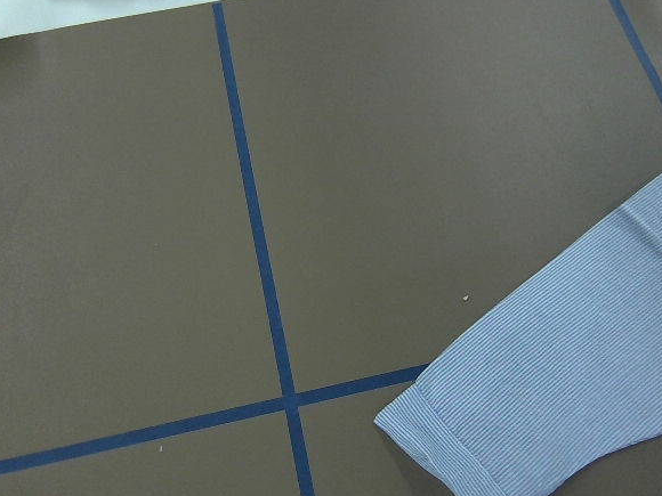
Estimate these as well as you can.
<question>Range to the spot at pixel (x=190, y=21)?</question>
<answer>It's roughly 531 millimetres from the lens.</answer>
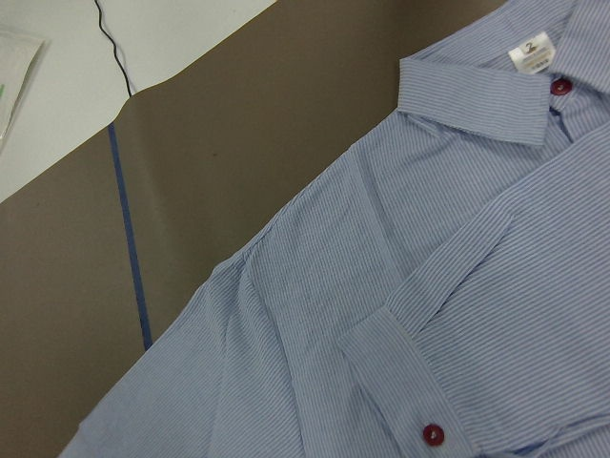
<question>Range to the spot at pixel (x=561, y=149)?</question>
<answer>It's roughly 285 millimetres from the lens.</answer>
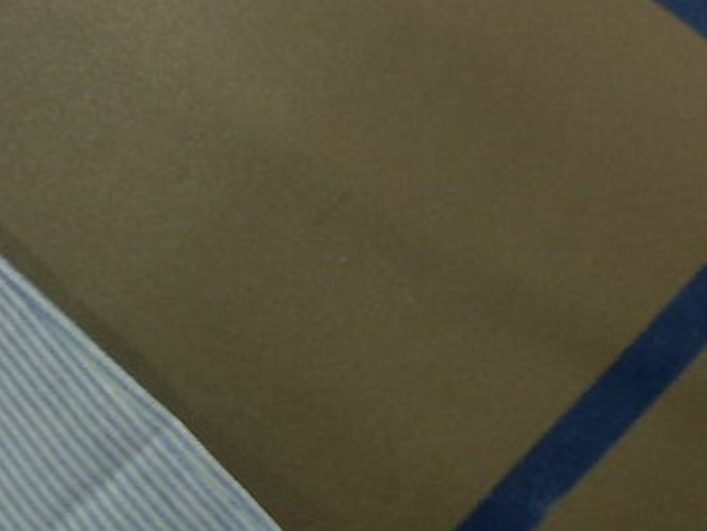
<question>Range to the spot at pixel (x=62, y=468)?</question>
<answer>It's roughly 170 millimetres from the lens.</answer>
